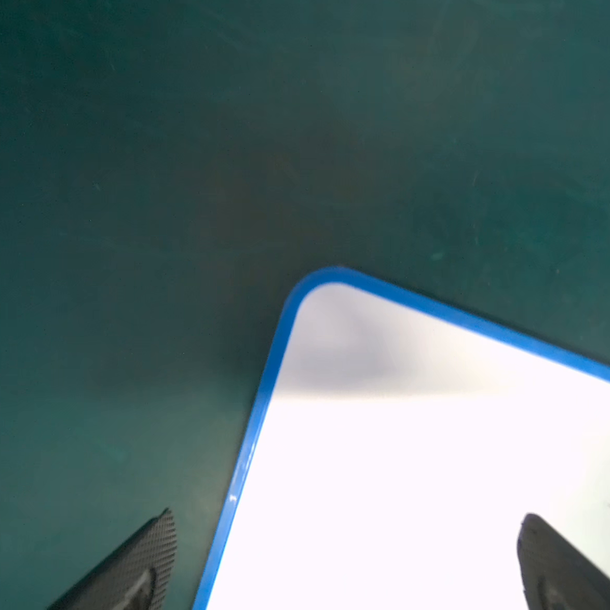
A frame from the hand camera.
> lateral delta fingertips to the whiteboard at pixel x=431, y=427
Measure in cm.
right by 3.6 centimeters
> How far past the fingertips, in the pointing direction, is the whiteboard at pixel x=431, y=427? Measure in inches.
~1.9 inches
